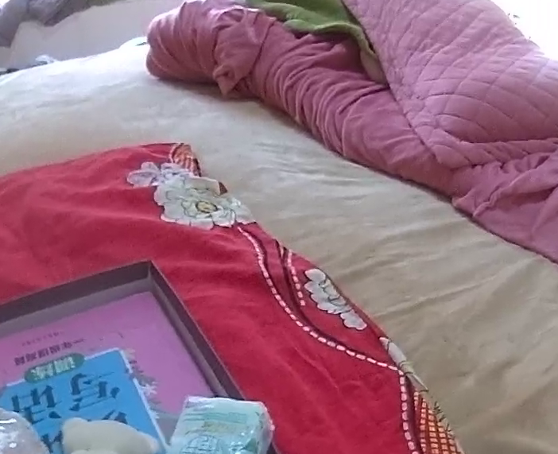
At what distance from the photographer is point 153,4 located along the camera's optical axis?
9.098 feet

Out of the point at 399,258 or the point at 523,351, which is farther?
the point at 399,258

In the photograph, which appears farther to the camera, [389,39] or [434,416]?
[389,39]

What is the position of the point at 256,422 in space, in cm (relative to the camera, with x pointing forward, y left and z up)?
(25.2, 1.1, -10.5)

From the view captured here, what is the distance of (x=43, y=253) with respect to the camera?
501 millimetres

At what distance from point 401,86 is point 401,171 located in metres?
0.207

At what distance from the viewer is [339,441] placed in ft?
0.971

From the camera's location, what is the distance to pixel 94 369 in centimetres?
34.9

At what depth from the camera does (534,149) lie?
0.661 metres

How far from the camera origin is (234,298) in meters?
0.429

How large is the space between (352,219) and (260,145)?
277mm

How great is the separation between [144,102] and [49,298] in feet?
2.390

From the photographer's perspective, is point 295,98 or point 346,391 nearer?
point 346,391

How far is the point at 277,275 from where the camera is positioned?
45.3cm

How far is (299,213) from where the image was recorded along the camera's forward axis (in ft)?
1.954

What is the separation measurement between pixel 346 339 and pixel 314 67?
0.642 metres

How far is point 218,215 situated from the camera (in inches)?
22.69

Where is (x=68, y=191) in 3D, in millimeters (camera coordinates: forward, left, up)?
(610, 271, 57)

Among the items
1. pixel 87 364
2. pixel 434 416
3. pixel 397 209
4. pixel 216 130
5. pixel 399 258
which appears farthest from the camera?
pixel 216 130

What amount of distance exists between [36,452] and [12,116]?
1056 millimetres

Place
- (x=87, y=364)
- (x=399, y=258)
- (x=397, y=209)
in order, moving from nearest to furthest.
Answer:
(x=87, y=364), (x=399, y=258), (x=397, y=209)

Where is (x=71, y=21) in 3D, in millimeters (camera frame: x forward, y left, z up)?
(2570, 1107, 1297)

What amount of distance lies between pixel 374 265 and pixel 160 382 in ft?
0.825
